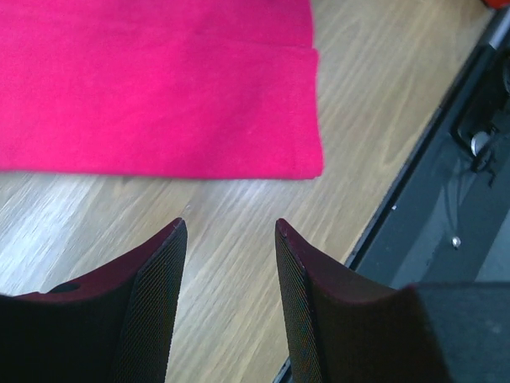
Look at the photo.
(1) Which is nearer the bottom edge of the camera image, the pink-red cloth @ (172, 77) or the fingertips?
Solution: the fingertips
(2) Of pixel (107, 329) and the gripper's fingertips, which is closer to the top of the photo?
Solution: the gripper's fingertips
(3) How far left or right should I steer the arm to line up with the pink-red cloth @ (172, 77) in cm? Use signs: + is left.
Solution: 4.4
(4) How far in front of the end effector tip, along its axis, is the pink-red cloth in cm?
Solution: 12.8
